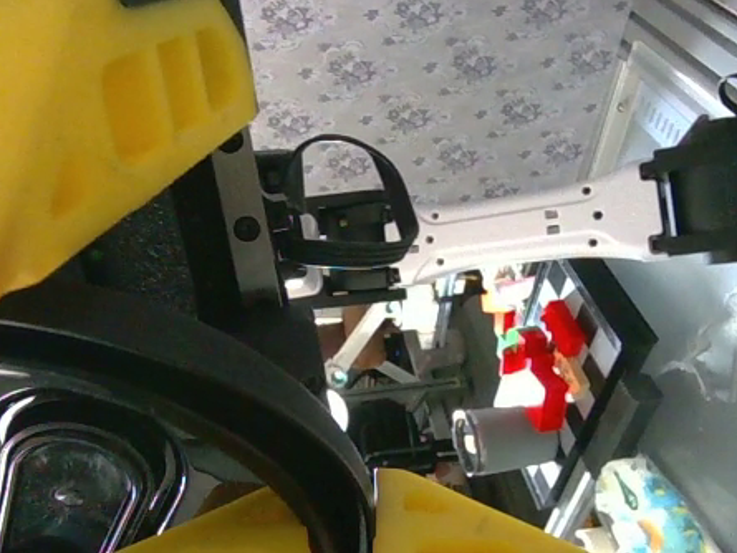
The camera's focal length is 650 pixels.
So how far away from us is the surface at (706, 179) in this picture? 15.5 inches
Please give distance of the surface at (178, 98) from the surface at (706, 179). 15.4 inches
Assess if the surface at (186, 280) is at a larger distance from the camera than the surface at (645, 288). no
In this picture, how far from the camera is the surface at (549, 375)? 31.3 inches
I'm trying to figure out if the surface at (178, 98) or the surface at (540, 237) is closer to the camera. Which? the surface at (178, 98)
